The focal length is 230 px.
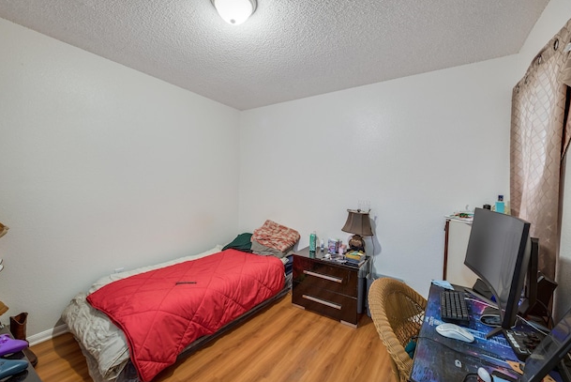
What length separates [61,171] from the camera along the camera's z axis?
204cm

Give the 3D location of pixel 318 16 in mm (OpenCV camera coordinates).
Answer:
(226, -1213, 1660)

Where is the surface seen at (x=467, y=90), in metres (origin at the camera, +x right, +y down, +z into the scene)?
(1.71, -0.95, 2.27)

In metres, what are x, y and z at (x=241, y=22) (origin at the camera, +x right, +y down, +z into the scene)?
(-0.30, -1.15, 1.62)

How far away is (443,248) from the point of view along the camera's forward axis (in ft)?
7.74

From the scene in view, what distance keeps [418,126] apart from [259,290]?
7.78ft

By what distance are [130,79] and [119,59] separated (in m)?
0.20

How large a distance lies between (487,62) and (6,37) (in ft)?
13.1

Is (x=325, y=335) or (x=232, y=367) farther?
(x=325, y=335)

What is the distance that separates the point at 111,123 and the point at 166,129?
1.86 feet

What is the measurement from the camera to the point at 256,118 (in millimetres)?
3644

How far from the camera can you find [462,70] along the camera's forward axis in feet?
7.51

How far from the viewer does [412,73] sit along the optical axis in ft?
8.13

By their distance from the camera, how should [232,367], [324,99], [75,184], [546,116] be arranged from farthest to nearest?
[324,99] → [75,184] → [232,367] → [546,116]

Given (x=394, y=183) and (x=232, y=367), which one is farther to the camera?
(x=394, y=183)

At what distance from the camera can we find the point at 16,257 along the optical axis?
5.99 ft

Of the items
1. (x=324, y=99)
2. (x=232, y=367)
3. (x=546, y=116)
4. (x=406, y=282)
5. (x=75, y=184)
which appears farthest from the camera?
(x=324, y=99)

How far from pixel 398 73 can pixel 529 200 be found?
5.41 ft

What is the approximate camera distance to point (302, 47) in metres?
2.03

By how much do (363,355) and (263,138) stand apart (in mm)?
2868

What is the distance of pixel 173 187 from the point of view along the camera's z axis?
2881 mm

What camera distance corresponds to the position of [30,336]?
6.25ft

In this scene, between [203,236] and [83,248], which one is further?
[203,236]
